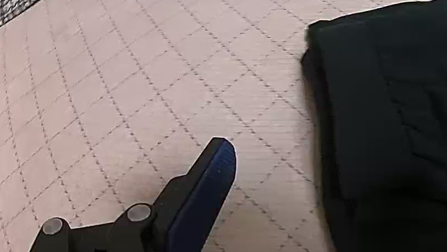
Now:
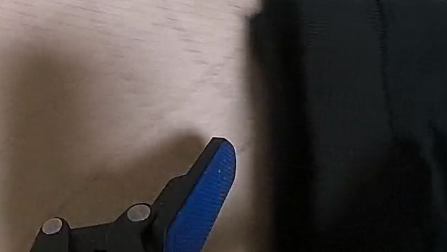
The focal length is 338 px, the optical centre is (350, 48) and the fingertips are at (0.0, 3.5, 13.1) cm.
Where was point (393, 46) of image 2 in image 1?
[386, 46]
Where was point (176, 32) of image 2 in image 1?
[253, 77]
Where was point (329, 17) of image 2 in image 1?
[336, 43]
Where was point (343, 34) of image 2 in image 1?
[350, 47]
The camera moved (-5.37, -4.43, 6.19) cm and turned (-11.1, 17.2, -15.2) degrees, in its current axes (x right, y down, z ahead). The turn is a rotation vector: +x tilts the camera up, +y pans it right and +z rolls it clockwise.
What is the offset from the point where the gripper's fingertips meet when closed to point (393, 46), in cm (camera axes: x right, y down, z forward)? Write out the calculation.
In image 1: (386, 46)
Lens distortion: small
Corrected for the turn = (386, 46) rotated by (11.1, -17.2, 15.2) degrees = (292, -24)
Disparity in x = 292 - 393 = -101 px
Pixels from centre = 292 - 350 = -58 px
Depth = (focal length · move right - pixels from centre · move ahead) / disparity = (338 · (-5.37) - (-58) · 6.19) / (-101) = (-1815.06 - (-359.02)) / (-101) = -1456.04 / (-101) = 14.4 cm
Right of the camera = (x - centre x) · depth / focal length = (393 - 350) · 14.4 / 338 = 1.8 cm
Down from the camera = (y - centre y) · depth / focal length = (46 - 48) · 14.4 / 338 = -0.1 cm
Offset = (right, down, depth) - fingertips = (1.8, -0.1, 14.4) - (0.0, 3.5, 13.1) = (1.8, -3.6, 1.3) cm
Between the fingers? no
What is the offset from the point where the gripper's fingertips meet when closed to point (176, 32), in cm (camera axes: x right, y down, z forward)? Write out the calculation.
In image 1: (253, 77)
Lens distortion: significant, but it mostly cancels in the depth
Corrected for the turn = (253, 77) rotated by (11.1, -17.2, 15.2) degrees = (132, -35)
Disparity in y = -35 - 32 = -67 px
Pixels from centre = -35 - 48 = -83 px
Depth = (focal length · move down - pixels from centre · move ahead) / disparity = (338 · (-4.43) - (-83) · 6.19) / (-67) = (-1497.34 - (-513.77)) / (-67) = -983.57 / (-67) = 14.7 cm
Right of the camera ≈ -8.4 cm
Down from the camera ≈ -0.7 cm
Offset = (right, down, depth) - fingertips = (-8.4, -0.7, 14.7) - (0.0, 3.5, 13.1) = (-8.4, -4.2, 1.6) cm
Between the fingers? no
